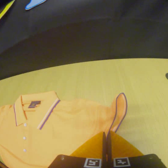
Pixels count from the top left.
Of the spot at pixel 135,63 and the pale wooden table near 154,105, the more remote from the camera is the spot at pixel 135,63.
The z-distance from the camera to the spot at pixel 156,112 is 17.2 cm.
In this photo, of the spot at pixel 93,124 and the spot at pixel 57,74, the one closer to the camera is the spot at pixel 93,124.
